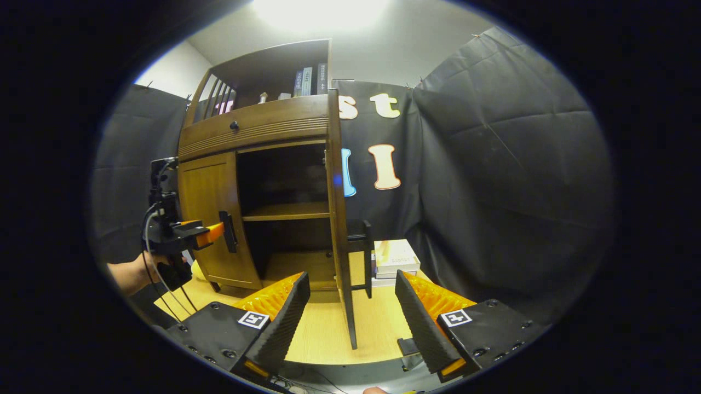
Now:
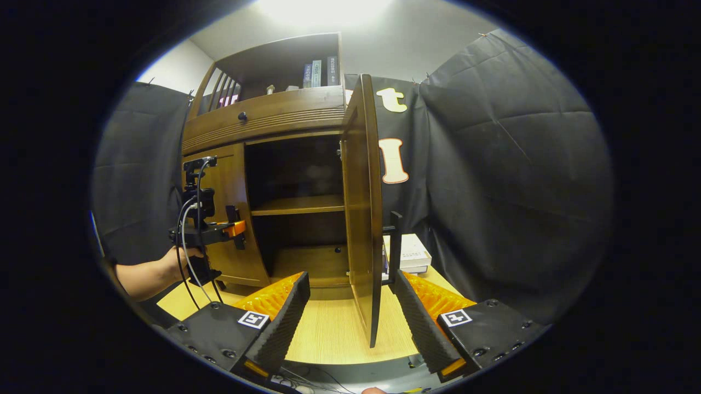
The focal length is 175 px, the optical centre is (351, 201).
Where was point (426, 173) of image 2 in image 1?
[418, 179]
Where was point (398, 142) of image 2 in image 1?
[391, 148]
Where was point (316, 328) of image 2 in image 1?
[304, 330]
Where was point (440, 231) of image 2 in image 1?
[433, 236]
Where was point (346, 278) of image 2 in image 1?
[334, 282]
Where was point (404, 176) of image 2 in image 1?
[396, 182]
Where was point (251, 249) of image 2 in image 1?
[243, 253]
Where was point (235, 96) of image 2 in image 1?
[231, 102]
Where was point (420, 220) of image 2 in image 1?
[412, 226]
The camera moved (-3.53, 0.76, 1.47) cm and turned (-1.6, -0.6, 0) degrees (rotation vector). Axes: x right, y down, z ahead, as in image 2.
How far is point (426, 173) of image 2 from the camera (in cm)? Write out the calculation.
Match in image 1: (418, 179)
Lens distortion: small
Without the rotation = (418, 179) rotated by (1.6, 0.6, 0) degrees = (420, 174)
Disparity in x = 420 - 426 = -6 px, too small to triangulate
Depth by eye: about 111.2 cm
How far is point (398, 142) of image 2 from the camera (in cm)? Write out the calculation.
Match in image 1: (391, 148)
Lens distortion: too large to triangulate
Depth by eye: about 107.7 cm
